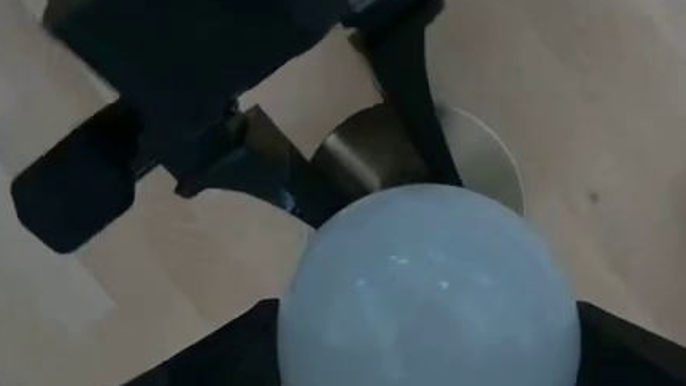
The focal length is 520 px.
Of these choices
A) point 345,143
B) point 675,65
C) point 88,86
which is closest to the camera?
point 345,143

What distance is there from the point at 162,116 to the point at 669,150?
0.855 feet

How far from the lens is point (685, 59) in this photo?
0.845ft

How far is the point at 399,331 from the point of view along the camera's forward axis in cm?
9.2

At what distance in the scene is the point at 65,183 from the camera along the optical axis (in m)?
0.162

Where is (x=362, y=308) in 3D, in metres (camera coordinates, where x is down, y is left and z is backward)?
(0.021, -0.004, -0.093)

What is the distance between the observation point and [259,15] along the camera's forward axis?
103 mm

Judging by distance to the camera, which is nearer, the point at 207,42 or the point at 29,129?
the point at 207,42

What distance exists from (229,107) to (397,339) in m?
0.060

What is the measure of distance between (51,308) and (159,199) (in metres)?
0.114

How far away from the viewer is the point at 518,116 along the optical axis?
0.910 ft

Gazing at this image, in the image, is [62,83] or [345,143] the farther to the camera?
[62,83]

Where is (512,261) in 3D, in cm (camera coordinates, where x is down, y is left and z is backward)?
(1.3, -3.2, -9.4)

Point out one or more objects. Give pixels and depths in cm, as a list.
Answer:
- lightbulb [424, 334]: 9.1 cm

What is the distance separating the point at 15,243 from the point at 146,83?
309 millimetres

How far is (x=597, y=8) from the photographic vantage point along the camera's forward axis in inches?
10.37

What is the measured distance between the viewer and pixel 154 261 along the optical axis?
333 mm

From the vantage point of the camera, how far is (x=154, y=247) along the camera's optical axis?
0.331 meters
